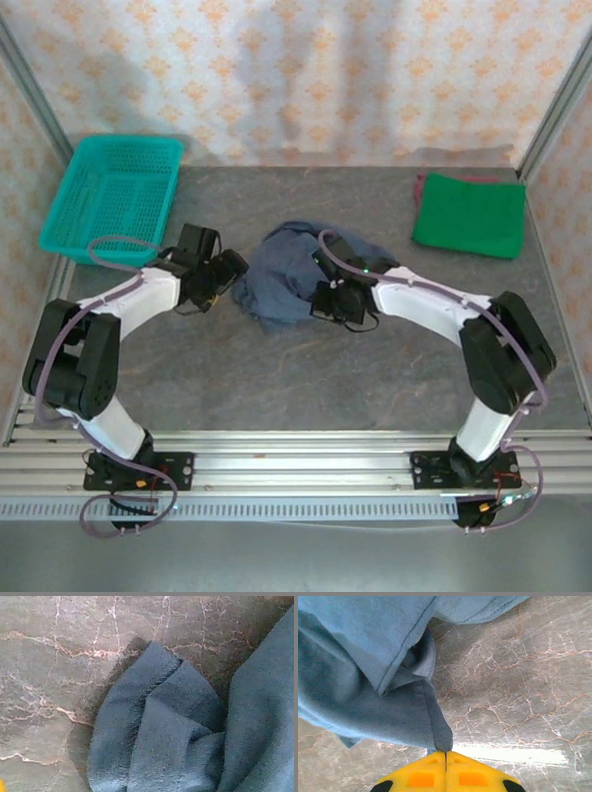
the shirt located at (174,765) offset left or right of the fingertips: right 0.3 inches
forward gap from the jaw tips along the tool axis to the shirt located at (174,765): 1.3 inches
